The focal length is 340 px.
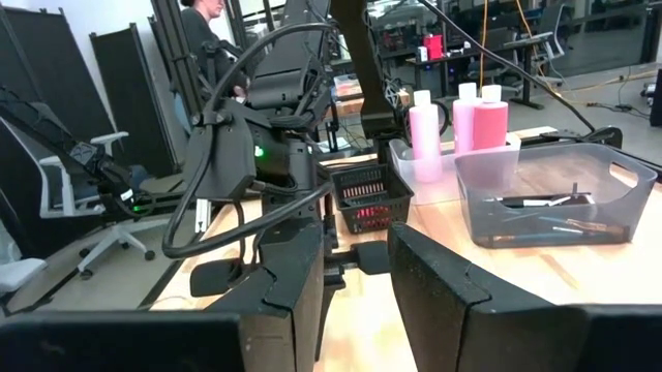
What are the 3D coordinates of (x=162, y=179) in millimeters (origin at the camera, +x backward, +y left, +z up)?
(-3801, 1872, 71)

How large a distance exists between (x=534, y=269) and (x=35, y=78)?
3413 mm

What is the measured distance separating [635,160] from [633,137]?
3.188m

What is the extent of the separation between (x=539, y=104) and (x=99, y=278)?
460.5 centimetres

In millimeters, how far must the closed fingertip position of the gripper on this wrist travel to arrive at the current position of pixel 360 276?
324

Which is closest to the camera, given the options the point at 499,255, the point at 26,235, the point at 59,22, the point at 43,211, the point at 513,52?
the point at 499,255

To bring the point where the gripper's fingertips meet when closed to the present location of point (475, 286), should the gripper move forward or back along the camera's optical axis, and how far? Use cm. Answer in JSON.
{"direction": "back", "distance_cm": 4.2}

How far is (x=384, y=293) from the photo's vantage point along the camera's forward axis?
38.1 cm

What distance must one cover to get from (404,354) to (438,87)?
4.254m

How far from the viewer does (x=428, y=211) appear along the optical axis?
538 mm

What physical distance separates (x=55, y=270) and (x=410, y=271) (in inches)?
123.07

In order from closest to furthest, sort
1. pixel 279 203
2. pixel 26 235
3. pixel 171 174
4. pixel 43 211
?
1. pixel 279 203
2. pixel 43 211
3. pixel 26 235
4. pixel 171 174

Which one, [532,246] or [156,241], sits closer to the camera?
[532,246]

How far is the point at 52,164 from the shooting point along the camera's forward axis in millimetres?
2003

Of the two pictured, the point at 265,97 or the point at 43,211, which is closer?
the point at 265,97

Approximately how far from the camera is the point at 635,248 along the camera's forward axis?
37.7 cm

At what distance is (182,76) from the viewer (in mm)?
619

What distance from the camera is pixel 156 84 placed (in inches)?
144.36

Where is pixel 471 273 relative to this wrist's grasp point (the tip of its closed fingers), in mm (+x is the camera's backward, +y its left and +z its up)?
(37, -20, 0)

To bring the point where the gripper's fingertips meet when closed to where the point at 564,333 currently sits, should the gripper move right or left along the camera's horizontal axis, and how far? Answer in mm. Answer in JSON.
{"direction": "right", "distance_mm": 17}

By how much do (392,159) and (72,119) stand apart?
3229mm

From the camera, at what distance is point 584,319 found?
0.123 feet

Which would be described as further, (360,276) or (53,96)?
(53,96)

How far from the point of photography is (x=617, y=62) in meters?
4.444

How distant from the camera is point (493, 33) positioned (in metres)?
3.764

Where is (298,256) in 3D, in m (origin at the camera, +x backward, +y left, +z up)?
(-0.082, 0.007, -0.017)

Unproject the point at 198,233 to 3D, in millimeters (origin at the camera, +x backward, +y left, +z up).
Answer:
(-604, 234, -85)
